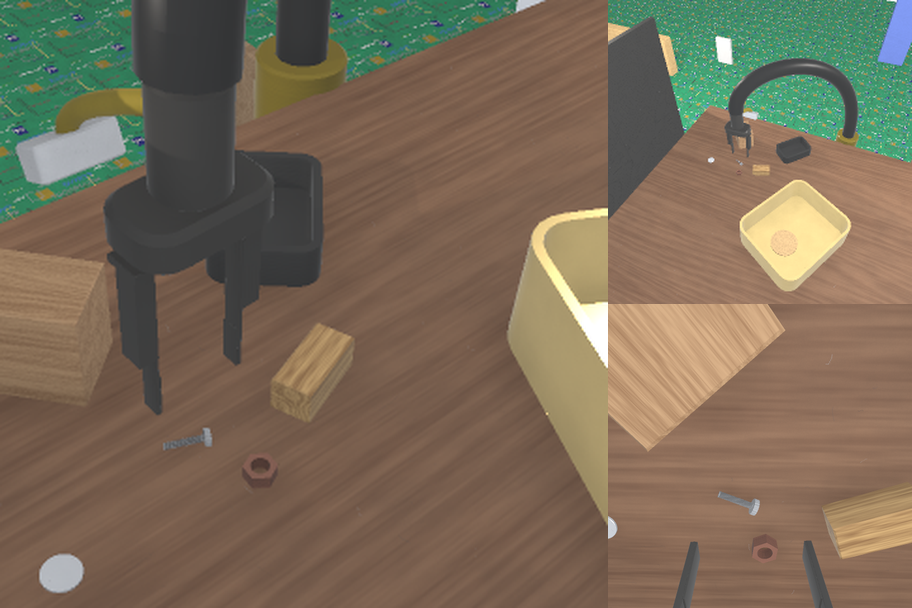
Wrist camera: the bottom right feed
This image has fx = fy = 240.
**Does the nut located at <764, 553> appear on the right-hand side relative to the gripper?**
yep

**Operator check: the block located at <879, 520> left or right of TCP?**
The block located at <879, 520>? right.

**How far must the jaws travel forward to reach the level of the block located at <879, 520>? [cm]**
2.7 cm along the approach axis.

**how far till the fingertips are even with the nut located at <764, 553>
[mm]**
Around 48 mm to go.

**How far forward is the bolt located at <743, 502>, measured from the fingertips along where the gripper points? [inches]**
The bolt located at <743, 502> is 1.8 in ahead.

